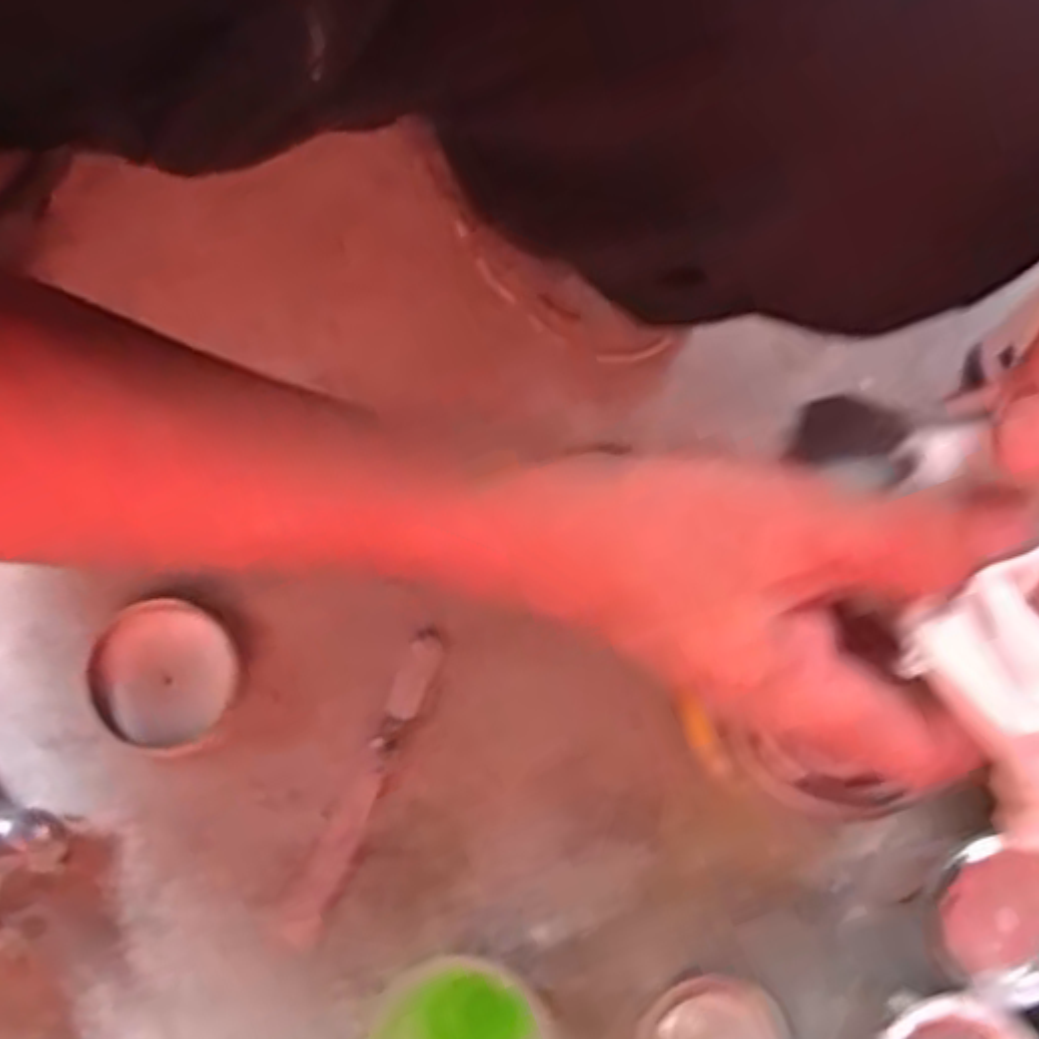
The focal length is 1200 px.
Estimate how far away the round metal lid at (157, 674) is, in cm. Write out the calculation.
Edges: (86, 670), (246, 670)
Physical span across the line of sight ≈ 8.0 cm
Span in pixels = 246 − 86 = 160 px
Distance from the camera = focal length × physical span / span in pixels = 1200 × 8.0 / 160 = 60.0 cm
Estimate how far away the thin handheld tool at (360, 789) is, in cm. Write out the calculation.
Edges: (440, 634), (290, 945)
Physical span across the line of sight ≈ 17.3 cm
Span in pixels = √((440 − 290)² + (945 − 634)²) = 345 px
Distance from the camera = focal length × physical span / span in pixels = 1200 × 17.3 / 345 = 60.2 cm
